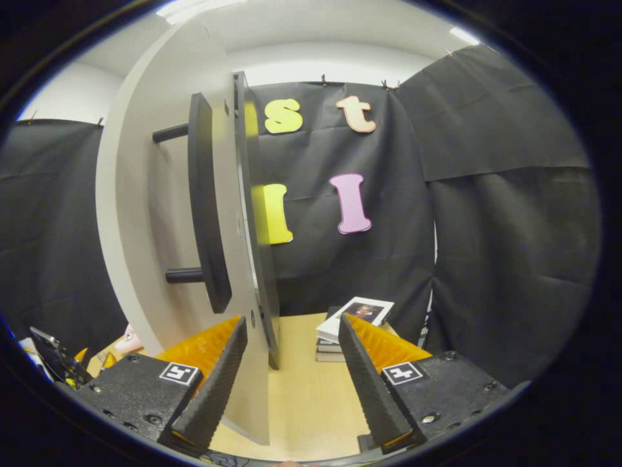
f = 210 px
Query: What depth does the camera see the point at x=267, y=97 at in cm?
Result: about 89.5 cm
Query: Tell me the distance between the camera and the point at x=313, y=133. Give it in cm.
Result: about 91.8 cm
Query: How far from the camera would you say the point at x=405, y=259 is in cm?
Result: about 96.1 cm
